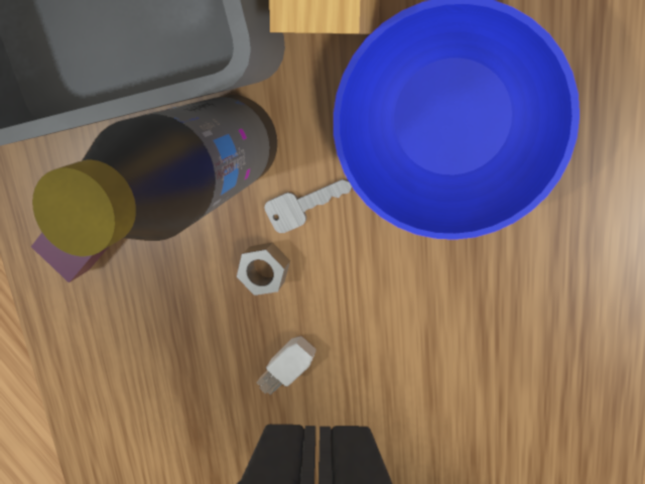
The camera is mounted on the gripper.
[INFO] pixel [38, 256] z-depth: 15 in
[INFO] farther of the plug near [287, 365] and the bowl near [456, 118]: the plug
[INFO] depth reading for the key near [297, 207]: 13 in
